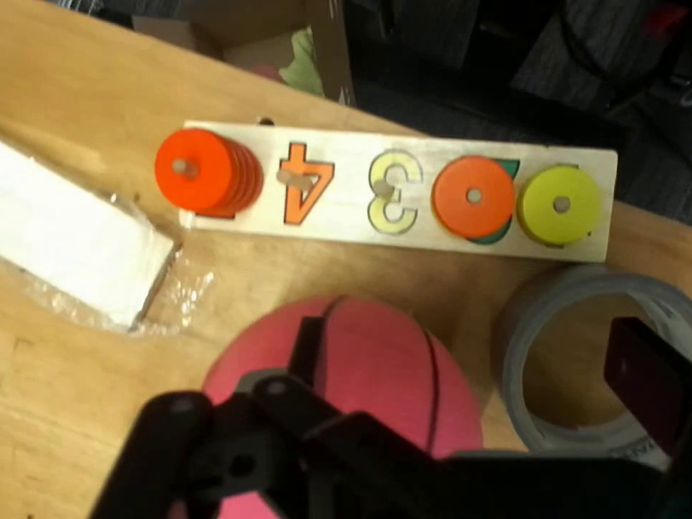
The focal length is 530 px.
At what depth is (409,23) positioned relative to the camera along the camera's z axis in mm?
1112

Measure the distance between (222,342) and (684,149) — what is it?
113.4 cm

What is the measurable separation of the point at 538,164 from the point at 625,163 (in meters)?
1.00

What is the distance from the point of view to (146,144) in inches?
11.60

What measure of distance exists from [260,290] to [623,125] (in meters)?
1.06

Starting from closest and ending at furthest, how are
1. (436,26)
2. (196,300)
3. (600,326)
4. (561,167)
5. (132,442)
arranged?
(132,442) < (561,167) < (600,326) < (196,300) < (436,26)

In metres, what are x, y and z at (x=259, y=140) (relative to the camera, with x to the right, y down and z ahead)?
(-0.044, -0.061, 0.272)

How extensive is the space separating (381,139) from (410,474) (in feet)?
0.67

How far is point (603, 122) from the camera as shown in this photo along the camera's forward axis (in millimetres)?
1064

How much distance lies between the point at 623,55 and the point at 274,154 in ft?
3.50

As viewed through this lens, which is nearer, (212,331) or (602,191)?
(602,191)

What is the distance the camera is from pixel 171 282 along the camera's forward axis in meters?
0.30

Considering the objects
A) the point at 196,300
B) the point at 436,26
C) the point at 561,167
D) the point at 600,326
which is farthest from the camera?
the point at 436,26

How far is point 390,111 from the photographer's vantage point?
1146 mm

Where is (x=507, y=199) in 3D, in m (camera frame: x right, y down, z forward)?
(0.072, -0.027, 0.234)

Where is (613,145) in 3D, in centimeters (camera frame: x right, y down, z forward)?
(55.2, -23.6, 106.7)

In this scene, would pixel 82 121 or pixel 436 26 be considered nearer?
pixel 82 121

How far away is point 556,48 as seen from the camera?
42.77 inches

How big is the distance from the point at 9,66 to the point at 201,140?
15.4cm

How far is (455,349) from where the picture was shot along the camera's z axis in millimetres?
276

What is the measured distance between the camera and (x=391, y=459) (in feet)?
0.28

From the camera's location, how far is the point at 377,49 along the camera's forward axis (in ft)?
3.71

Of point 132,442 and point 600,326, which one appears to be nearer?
point 132,442
